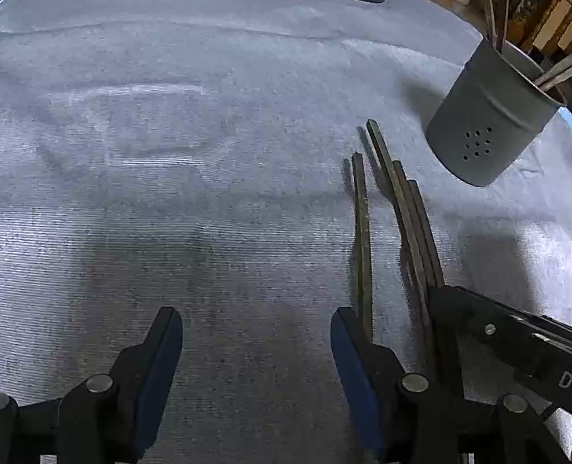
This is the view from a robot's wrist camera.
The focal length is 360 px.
How far are the spot at (15, 315) and the spot at (475, 278) from each other?
A. 0.256m
B. 0.444m
Answer: A
Quick one: the spot at (475, 278) nearer the lens than the spot at (74, 414)?
A. No
B. Yes
Answer: A
What is the Euclidean distance between the spot at (74, 414) and the spot at (244, 116)?
A. 0.054m
B. 0.200m
C. 0.104m
Answer: B
Between the spot at (15, 315) and the spot at (244, 116), which is at greater depth?
A. the spot at (15, 315)
B. the spot at (244, 116)
Answer: B
Work out how far the spot at (505, 71) is from the camera's viewpoint.
A. 0.178m
B. 0.294m
C. 0.807m
D. 0.487m
Answer: A
